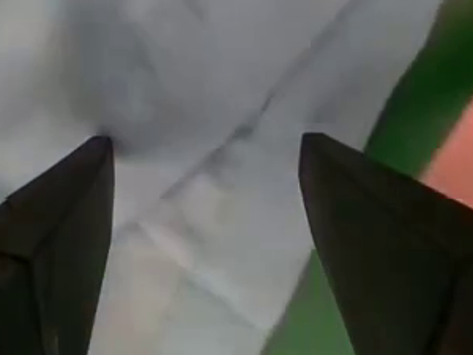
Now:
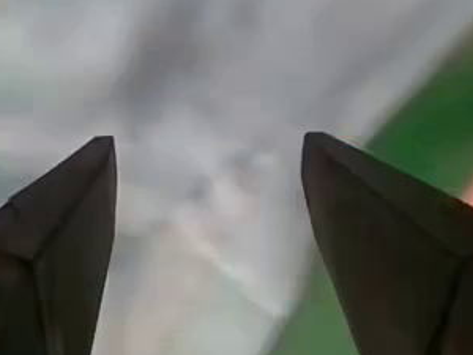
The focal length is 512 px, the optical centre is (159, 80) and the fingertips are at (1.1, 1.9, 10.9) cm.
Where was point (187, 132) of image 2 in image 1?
[150, 129]
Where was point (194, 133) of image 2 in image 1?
[157, 132]
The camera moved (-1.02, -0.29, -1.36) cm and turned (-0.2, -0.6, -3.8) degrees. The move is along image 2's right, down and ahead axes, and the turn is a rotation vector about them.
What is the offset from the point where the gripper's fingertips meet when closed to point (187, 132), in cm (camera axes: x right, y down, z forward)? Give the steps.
In image 1: (150, 129)
Lens distortion: small
Corrected for the turn = (150, 129) rotated by (0.2, 0.6, 3.8) degrees = (152, 127)
Disparity in x = 152 − 187 = -35 px
Pixels from centre = 152 − 159 = -7 px
Depth = (focal length × move right − pixels from centre × move ahead) / disparity = (512 × (-1.02) − (-7) × (-1.36)) / (-35) = (-522.24 − 9.52) / (-35) = -531.76 / (-35) = 15.2 cm
Right of the camera = (x − centre x) × depth / focal length = (187 − 159) × 15.2 / 512 = 0.8 cm
Down from the camera = (y − centre y) × depth / focal length = (132 − 80) × 15.2 / 512 = 1.5 cm
From the fingertips = (right, down, depth) − fingertips = (0.8, 1.5, 15.2) − (1.1, 1.9, 10.9) = (-0.3, -0.4, 4.3) cm
Would the fingertips close on that exact spot? no
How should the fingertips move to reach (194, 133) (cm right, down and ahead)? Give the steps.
In image 1: (157, 132)
Lens distortion: small
Corrected for the turn = (157, 132) rotated by (0.2, 0.6, 3.8) degrees = (159, 130)
Disparity in x = 159 − 194 = -35 px
Pixels from centre = 159 − 159 = 0 px
Depth = (focal length × move right − pixels from centre × move ahead) / disparity = (512 × (-1.02) − 0 × (-1.36)) / (-35) = (-522.24 − 0) / (-35) = -522.24 / (-35) = 14.9 cm
Right of the camera = (x − centre x) × depth / focal length = (194 − 159) × 14.9 / 512 = 1.0 cm
Down from the camera = (y − centre y) × depth / focal length = (133 − 80) × 14.9 / 512 = 1.5 cm
From the fingertips = (right, down, depth) − fingertips = (1.0, 1.5, 14.9) − (1.1, 1.9, 10.9) = (-0.1, -0.4, 4.0) cm
Would the fingertips close on that exact spot? no
